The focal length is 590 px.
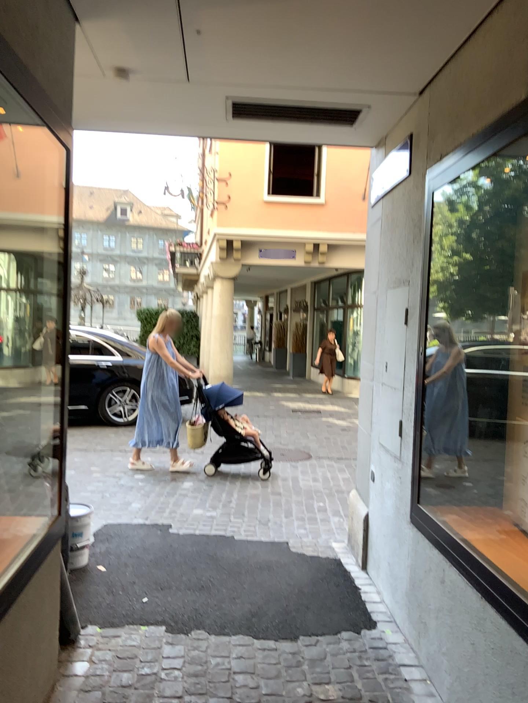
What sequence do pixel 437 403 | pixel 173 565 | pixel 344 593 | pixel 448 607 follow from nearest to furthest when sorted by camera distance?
1. pixel 448 607
2. pixel 437 403
3. pixel 344 593
4. pixel 173 565

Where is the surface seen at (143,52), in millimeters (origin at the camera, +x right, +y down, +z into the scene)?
(-516, -1258, 2475)

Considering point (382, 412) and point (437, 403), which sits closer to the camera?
point (437, 403)

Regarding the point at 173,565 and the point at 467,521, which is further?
the point at 173,565

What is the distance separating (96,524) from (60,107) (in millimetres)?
3078

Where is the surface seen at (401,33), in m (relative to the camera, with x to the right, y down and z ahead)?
(0.52, -1.21, 2.24)

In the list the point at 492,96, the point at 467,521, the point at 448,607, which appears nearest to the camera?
the point at 492,96

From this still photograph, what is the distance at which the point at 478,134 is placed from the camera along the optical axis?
7.15 feet

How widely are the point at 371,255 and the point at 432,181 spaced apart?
3.19 ft

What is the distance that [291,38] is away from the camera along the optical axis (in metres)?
2.31

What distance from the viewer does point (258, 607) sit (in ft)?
9.93

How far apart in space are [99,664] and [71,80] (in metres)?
2.54

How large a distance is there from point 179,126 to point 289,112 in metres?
0.75

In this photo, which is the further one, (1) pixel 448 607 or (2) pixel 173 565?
(2) pixel 173 565

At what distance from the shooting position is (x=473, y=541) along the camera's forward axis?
7.43ft

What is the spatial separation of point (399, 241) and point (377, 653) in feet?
6.64

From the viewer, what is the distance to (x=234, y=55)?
2.49 m

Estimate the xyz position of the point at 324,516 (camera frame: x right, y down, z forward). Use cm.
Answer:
(48, 134, 469)

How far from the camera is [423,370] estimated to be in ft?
8.95

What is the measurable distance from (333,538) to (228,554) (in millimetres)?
860

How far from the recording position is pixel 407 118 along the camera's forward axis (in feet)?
10.0

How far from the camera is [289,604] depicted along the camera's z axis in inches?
121

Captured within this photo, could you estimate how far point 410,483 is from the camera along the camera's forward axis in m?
2.84
